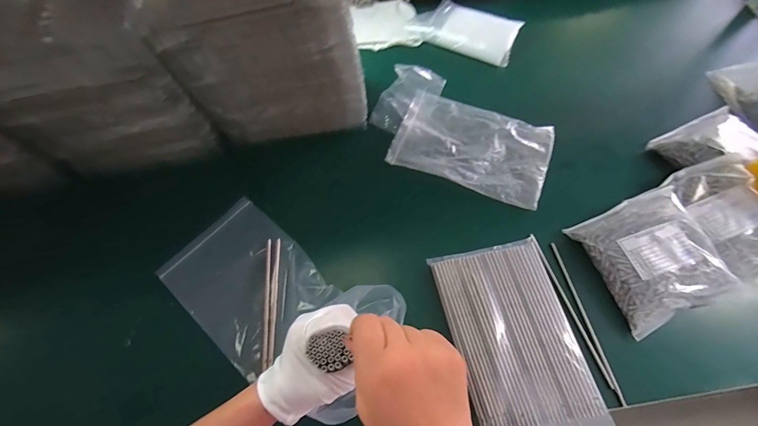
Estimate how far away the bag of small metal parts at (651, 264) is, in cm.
56.8
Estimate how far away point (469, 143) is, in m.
0.693
